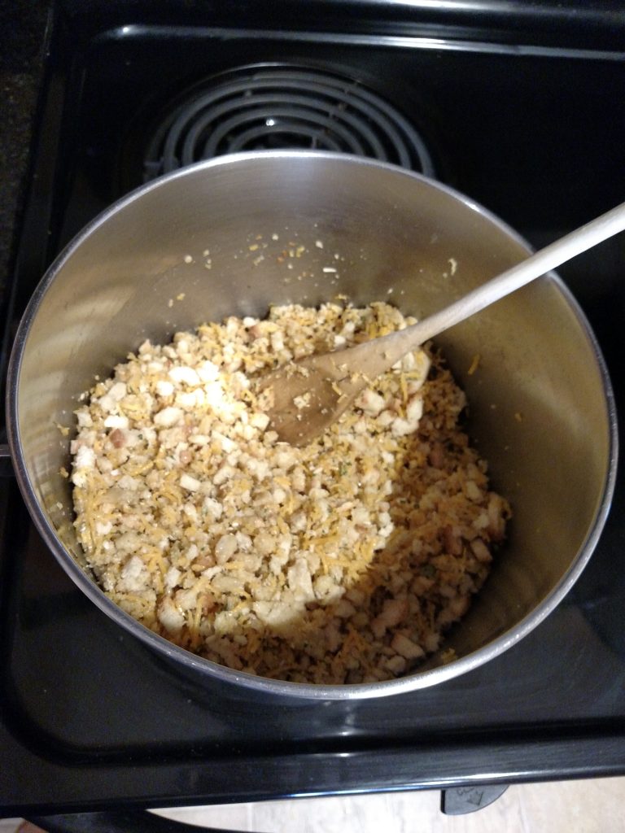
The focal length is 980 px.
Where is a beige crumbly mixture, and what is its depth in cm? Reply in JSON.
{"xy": [281, 507], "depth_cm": 49.5}
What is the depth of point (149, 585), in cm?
45.6
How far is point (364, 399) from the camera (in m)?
0.528
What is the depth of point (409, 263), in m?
0.519
